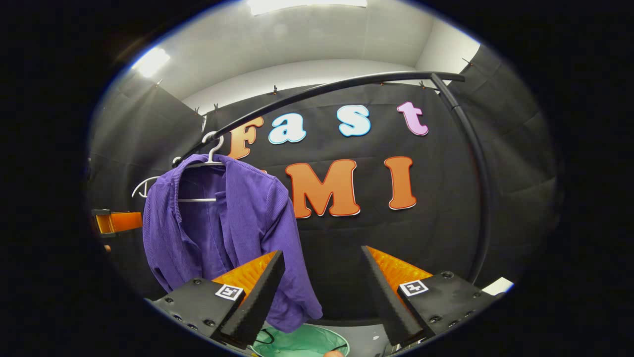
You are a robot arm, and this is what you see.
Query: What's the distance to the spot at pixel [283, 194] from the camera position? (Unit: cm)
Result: About 39.1 cm.
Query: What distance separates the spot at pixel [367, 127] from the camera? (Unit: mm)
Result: Maybe 877 mm.
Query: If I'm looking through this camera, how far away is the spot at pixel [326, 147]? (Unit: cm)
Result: It's 88.8 cm away.
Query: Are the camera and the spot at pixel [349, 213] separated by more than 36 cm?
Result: Yep
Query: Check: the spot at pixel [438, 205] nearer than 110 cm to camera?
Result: Yep
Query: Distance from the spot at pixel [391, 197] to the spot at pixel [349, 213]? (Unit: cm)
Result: Approximately 24.6 cm.
